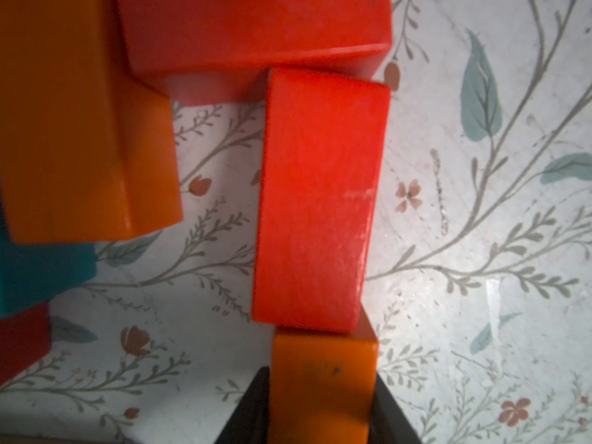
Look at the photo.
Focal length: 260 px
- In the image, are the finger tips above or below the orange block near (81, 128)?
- below
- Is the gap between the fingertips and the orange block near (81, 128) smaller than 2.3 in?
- no
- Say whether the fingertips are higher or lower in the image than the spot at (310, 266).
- lower
